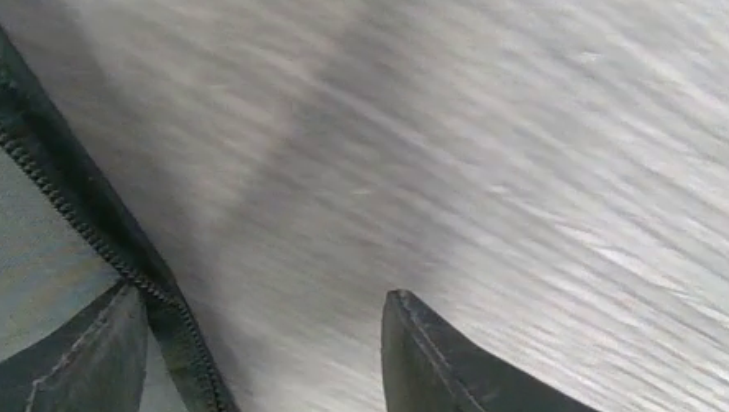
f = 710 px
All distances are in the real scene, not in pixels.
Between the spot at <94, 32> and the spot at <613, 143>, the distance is 0.103 m.
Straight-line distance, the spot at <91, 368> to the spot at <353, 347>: 0.076 m.
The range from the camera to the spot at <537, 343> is 0.165 m.
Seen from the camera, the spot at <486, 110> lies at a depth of 0.142 m.
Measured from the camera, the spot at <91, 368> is 0.094 m away.
